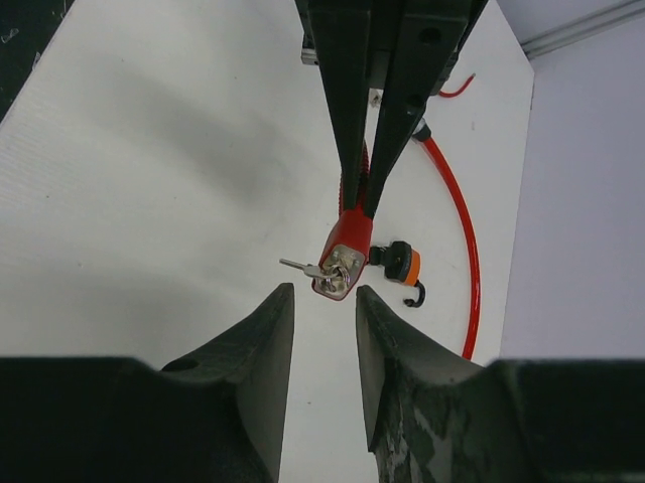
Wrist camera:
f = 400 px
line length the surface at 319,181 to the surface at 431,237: 208 mm
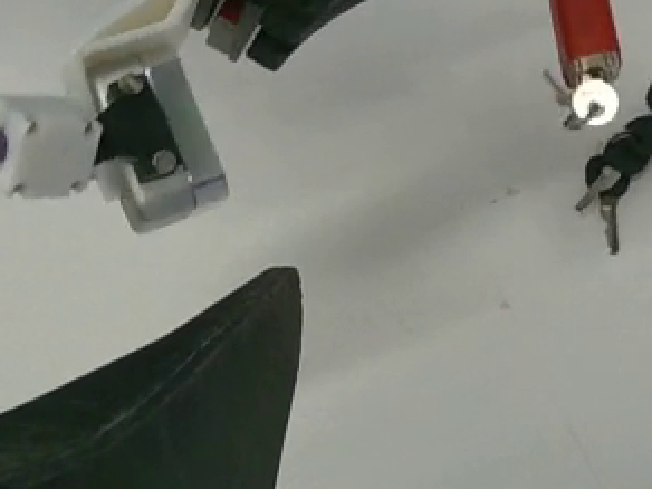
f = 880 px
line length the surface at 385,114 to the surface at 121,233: 140 mm
